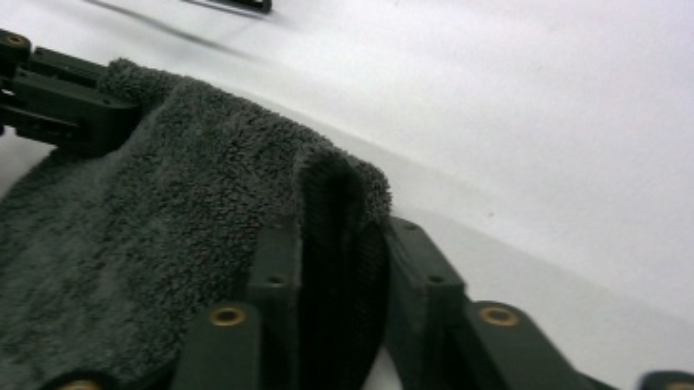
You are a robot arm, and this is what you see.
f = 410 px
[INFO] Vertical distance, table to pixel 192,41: 0 cm
